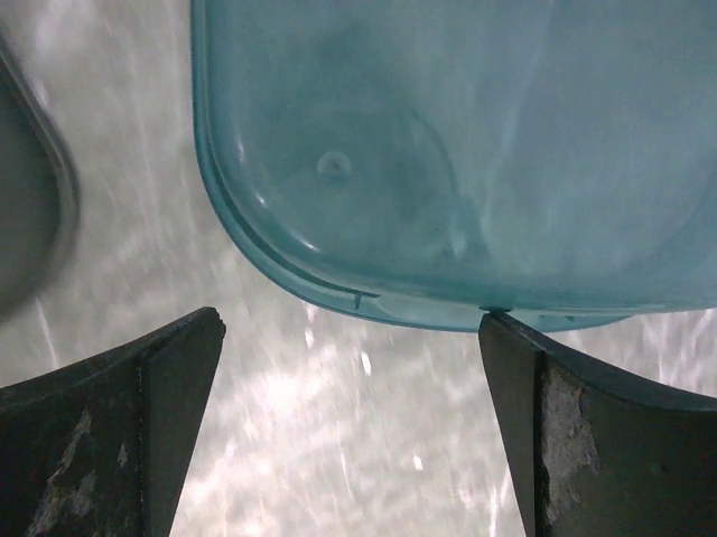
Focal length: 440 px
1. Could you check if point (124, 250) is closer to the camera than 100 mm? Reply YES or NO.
NO
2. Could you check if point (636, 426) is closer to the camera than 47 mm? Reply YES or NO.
NO
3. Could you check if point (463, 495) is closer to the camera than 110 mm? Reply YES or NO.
NO
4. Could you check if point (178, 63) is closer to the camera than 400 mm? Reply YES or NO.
YES
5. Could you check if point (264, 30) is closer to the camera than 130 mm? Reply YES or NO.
NO
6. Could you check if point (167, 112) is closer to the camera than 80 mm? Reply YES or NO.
NO
